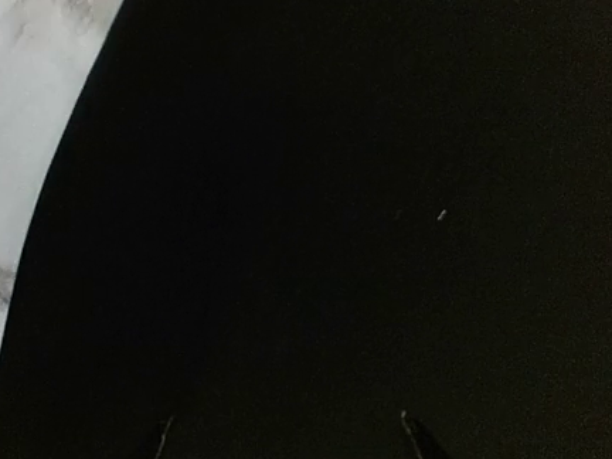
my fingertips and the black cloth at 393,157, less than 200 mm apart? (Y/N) Y.
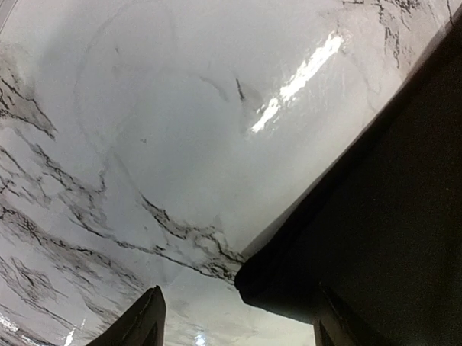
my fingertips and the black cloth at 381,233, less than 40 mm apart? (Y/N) N.
